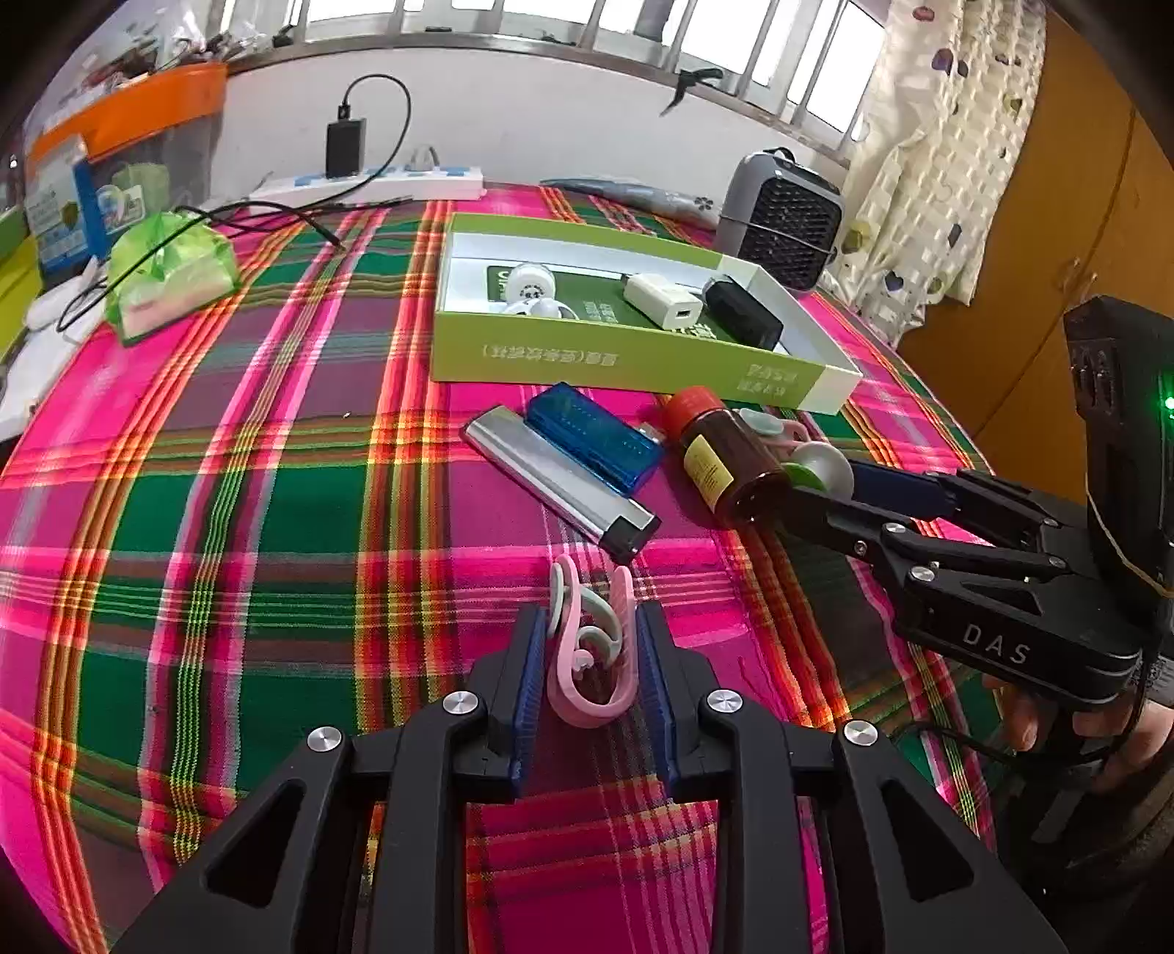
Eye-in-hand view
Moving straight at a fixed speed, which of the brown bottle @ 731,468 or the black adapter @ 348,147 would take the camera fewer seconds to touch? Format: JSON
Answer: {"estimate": "the brown bottle"}
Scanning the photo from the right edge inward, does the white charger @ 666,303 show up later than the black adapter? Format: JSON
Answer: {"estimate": "no"}
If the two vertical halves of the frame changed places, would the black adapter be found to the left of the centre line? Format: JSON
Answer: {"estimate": "no"}
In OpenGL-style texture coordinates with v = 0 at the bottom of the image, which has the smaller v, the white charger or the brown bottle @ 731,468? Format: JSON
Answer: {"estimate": "the brown bottle"}
